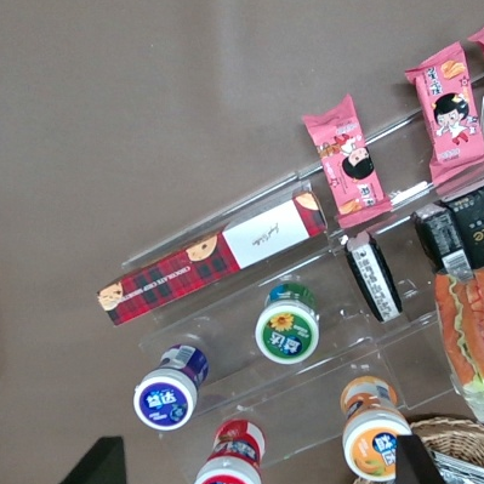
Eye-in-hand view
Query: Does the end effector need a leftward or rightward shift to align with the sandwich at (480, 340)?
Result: right
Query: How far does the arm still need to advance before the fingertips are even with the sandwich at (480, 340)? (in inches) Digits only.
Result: 7.3
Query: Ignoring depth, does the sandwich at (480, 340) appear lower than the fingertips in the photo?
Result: no
